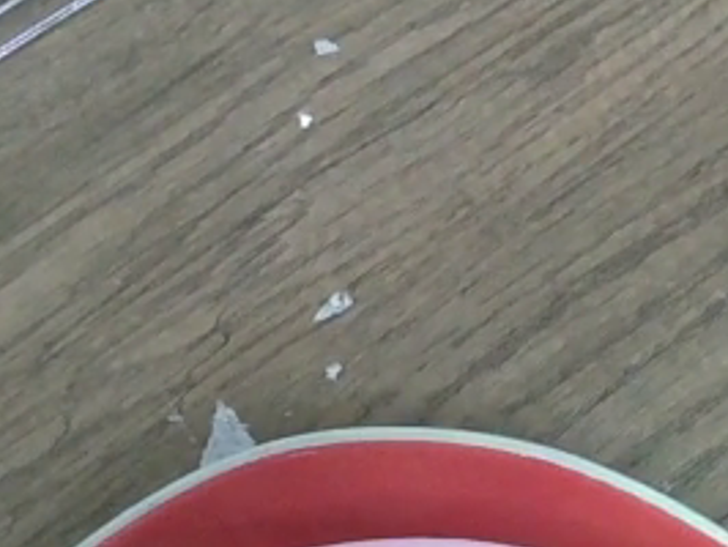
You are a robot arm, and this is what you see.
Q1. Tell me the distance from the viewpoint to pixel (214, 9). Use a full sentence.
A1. In camera coordinates, pixel (214, 9) has a depth of 30.5 cm.

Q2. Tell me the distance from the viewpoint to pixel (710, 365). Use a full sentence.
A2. In camera coordinates, pixel (710, 365) has a depth of 25.5 cm.

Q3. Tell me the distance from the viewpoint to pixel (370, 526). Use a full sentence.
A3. In camera coordinates, pixel (370, 526) has a depth of 22.2 cm.

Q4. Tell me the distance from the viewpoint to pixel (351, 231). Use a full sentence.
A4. In camera coordinates, pixel (351, 231) has a depth of 27.7 cm.

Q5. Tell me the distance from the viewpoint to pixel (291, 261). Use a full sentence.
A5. In camera coordinates, pixel (291, 261) has a depth of 27.7 cm.

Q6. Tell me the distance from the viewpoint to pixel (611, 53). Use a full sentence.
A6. In camera coordinates, pixel (611, 53) has a depth of 28.5 cm.

